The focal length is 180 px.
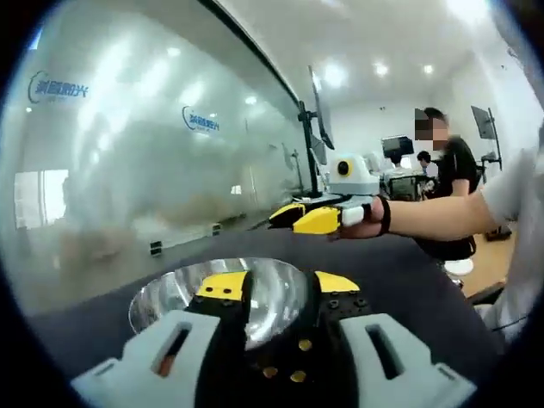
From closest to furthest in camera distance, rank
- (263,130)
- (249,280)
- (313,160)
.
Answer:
(249,280) → (313,160) → (263,130)

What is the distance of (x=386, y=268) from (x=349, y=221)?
19.1cm

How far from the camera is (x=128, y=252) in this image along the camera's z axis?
0.406 metres

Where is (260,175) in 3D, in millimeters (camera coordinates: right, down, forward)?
(-84, -208, 1303)

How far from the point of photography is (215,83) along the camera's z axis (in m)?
0.841

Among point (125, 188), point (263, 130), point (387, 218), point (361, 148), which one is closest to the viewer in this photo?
point (387, 218)

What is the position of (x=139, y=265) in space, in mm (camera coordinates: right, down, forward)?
(-415, 195, 433)

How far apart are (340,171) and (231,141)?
838 mm

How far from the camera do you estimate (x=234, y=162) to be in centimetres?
100.7

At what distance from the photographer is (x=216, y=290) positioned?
8.6 cm

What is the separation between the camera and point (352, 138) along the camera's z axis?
10.794ft

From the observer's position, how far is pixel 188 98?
2.162 ft

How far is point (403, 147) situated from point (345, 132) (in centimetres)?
124.2

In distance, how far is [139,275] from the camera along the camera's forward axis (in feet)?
1.400

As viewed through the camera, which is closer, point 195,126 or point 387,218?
point 387,218

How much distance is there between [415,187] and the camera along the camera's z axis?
6.533 ft

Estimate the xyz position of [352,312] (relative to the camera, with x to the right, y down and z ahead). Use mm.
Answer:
(35, 48, 65)

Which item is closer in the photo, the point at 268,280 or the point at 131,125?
the point at 268,280

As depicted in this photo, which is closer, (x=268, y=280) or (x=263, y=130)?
(x=268, y=280)

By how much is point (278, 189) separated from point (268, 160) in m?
0.291

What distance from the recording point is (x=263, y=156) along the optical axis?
1375mm

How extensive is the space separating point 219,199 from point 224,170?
0.520 ft

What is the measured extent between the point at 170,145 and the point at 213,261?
1.757 feet
